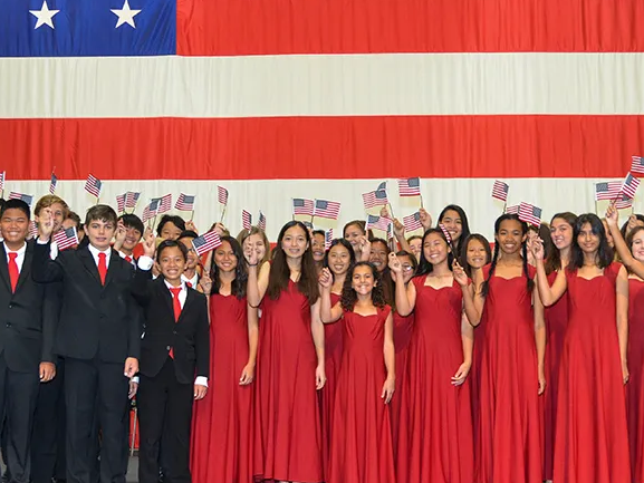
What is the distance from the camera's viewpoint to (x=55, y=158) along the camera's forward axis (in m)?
9.11

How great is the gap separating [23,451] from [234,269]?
1.67 meters

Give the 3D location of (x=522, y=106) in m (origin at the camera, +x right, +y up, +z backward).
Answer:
(1.76, 1.19, -9.09)

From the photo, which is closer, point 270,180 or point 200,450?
point 200,450

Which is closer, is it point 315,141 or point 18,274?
point 18,274

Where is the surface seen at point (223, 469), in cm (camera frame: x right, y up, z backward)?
(-60, -138, -631)

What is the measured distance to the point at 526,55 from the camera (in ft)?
30.0

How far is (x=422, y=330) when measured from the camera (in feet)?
20.8

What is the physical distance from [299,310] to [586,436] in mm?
1818

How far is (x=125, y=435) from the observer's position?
19.4 ft

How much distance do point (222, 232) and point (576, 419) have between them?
2463 mm

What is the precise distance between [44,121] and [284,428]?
14.0 feet

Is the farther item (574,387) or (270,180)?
(270,180)

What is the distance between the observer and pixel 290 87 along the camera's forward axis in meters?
9.19

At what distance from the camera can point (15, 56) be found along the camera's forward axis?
30.3ft

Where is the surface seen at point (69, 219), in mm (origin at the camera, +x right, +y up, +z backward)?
(-1690, 149, -6845)

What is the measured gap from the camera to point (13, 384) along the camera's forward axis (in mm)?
5760

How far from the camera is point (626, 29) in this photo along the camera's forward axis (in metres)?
9.14

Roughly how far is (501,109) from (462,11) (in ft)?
3.14

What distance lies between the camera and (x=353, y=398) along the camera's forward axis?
6.27m

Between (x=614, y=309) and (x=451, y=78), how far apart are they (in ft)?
11.9
